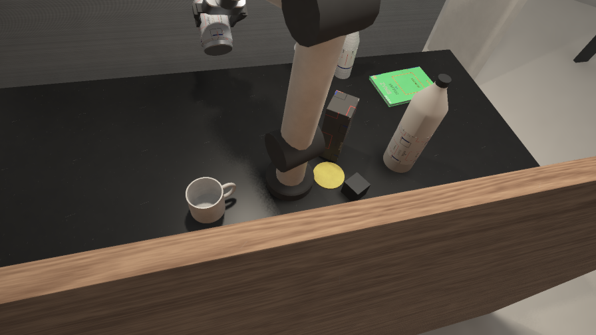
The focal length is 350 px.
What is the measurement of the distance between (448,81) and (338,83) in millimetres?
479

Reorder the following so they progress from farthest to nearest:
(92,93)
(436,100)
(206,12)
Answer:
(92,93) > (206,12) > (436,100)

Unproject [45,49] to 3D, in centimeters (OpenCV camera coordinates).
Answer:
(-81.9, -38.3, 112.6)

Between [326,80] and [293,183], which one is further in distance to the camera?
[293,183]

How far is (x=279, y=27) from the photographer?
1.28 meters

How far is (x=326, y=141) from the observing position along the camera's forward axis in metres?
0.94

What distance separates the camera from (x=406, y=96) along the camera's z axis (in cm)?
117.0

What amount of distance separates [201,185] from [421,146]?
569 millimetres

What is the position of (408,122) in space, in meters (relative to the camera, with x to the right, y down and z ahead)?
(0.273, -0.111, 0.860)

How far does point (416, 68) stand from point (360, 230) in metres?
1.18

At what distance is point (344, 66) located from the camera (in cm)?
116.3

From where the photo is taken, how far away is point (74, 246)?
784 mm

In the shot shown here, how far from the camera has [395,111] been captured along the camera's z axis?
44.90 inches

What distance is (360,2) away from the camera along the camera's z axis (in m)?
0.47

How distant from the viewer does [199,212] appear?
80.2 centimetres

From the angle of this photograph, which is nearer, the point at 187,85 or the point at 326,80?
the point at 326,80

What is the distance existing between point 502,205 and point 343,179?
703mm
